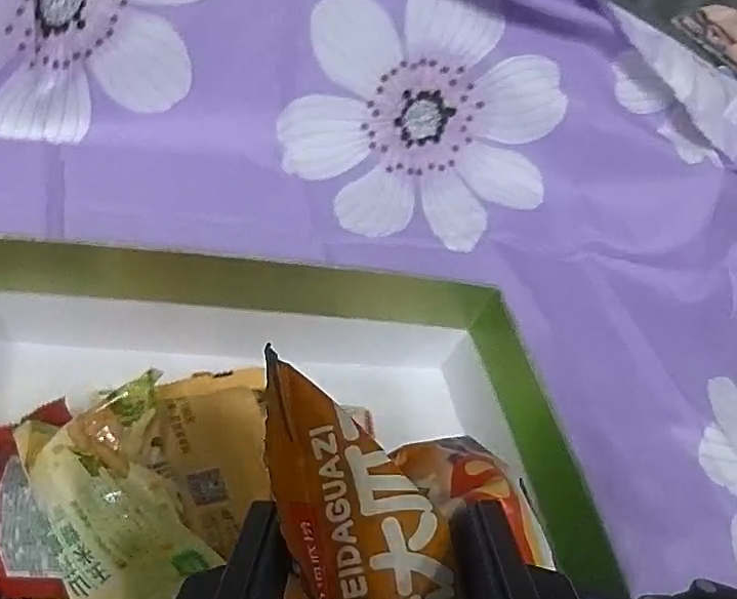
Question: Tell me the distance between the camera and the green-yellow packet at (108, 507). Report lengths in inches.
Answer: about 7.1 in

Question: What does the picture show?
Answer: A black gripper is at an orange packet in a box of snack packets on a purple floral cloth.

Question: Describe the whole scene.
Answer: An open box with white inner walls and a green rim sits on a purple cloth printed with large white flowers. Inside it are several colourful snack packets. Black gripper fingers at the bottom of the view are around an orange packet with white lettering.

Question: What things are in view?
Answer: Snack packets, open box, floral cloth, black gripper

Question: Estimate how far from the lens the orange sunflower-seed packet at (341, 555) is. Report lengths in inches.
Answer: about 4.2 in

